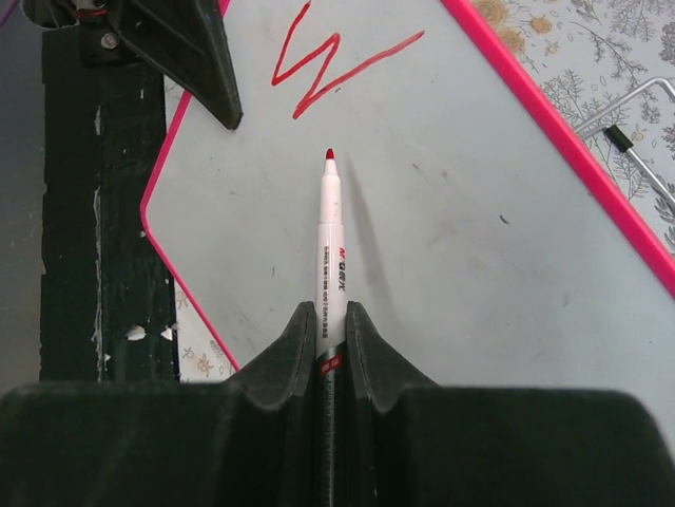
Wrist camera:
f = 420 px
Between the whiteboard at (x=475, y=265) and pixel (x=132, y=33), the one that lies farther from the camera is pixel (x=132, y=33).
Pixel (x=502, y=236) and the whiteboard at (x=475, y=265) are 1.7 centimeters apart.
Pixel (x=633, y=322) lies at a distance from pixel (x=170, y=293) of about 34.0 centimeters.
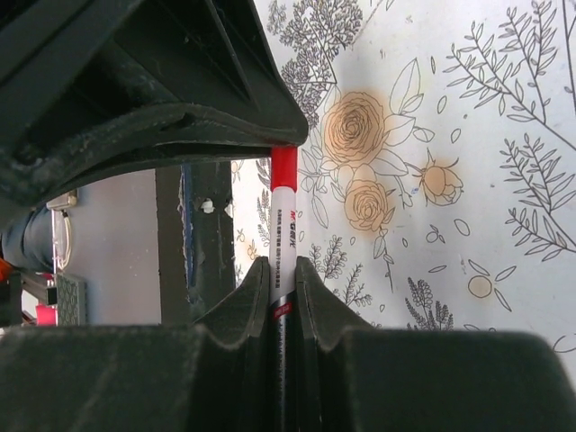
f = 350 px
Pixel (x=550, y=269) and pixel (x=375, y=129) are 9.6 centimeters apart.
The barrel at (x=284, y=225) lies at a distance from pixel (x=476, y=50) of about 10.7 centimeters.
